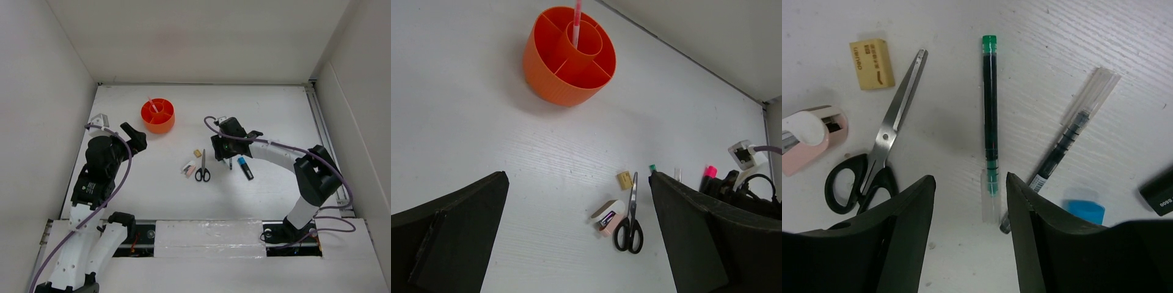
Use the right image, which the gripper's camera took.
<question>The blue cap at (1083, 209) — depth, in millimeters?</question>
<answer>177 mm</answer>
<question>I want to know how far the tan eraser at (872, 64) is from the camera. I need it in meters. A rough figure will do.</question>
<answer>0.16 m</answer>
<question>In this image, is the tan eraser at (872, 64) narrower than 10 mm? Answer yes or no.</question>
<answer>no</answer>
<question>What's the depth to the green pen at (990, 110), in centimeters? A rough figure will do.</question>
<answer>17 cm</answer>
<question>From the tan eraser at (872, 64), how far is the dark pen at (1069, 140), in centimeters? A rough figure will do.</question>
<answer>15 cm</answer>
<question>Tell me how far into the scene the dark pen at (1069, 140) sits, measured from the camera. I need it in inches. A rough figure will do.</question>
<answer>7 in</answer>
